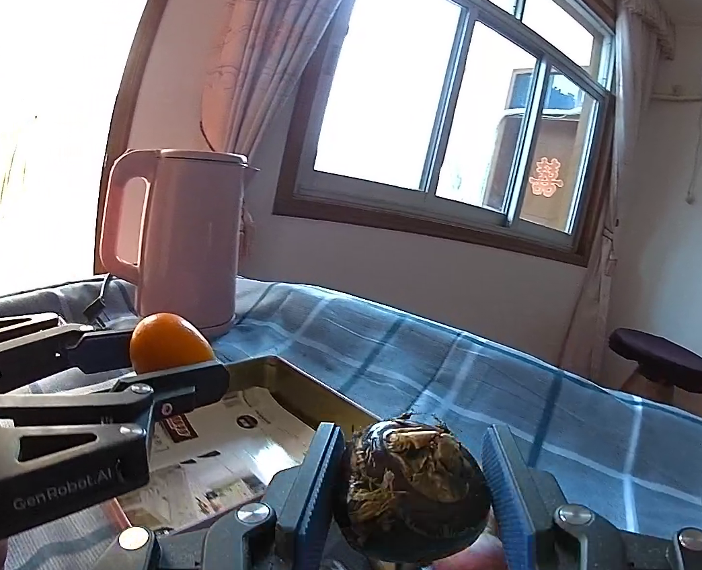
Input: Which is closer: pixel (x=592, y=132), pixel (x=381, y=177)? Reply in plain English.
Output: Of the two, pixel (x=592, y=132) and pixel (x=381, y=177), the one nearest the camera is pixel (x=381, y=177).
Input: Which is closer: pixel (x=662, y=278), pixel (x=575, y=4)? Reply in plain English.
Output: Of the two, pixel (x=662, y=278) and pixel (x=575, y=4), the one nearest the camera is pixel (x=575, y=4).
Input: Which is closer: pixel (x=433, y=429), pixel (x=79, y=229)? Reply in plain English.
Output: Of the two, pixel (x=433, y=429) and pixel (x=79, y=229), the one nearest the camera is pixel (x=433, y=429).
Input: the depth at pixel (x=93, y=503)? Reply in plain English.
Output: The camera is separated from pixel (x=93, y=503) by 0.09 m.
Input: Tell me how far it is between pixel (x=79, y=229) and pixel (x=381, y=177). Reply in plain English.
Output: The distance separating pixel (x=79, y=229) and pixel (x=381, y=177) is roughly 1.06 m.
